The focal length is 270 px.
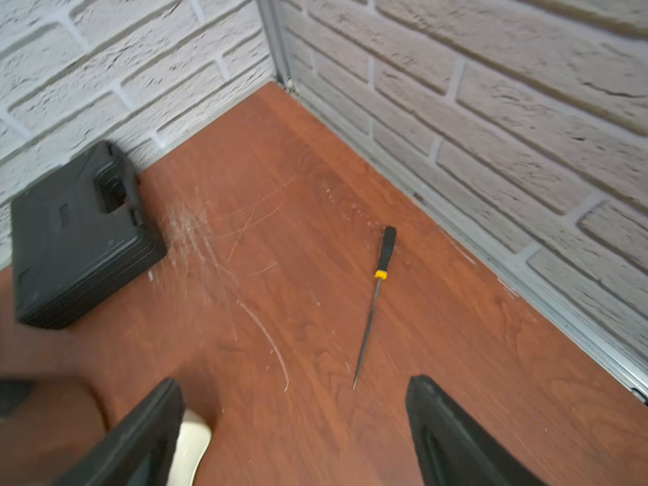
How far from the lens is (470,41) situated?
9.71 inches

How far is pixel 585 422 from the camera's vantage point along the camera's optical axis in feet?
0.889

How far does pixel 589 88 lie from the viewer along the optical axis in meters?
0.204

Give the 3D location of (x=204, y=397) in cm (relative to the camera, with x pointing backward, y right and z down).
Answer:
(-29.9, -13.7, 16.3)

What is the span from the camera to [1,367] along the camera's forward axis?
1.110 ft

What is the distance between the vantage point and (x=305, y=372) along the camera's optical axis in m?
0.300

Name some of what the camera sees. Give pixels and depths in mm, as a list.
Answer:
- ladle (192, 441): 257 mm

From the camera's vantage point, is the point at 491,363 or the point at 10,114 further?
the point at 10,114

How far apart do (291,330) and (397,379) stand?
0.122 metres

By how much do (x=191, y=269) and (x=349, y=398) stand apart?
0.253 m

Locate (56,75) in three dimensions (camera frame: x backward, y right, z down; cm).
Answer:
(-35.2, -38.6, -22.5)

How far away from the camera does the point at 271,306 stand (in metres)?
0.334

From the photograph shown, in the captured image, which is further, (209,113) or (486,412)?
(209,113)

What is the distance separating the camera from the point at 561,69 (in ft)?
0.684

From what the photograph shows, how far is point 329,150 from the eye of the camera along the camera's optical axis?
0.430 m

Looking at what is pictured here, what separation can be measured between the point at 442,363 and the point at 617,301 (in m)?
0.159

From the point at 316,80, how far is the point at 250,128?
0.141m

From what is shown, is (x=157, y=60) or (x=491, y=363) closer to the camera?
(x=491, y=363)
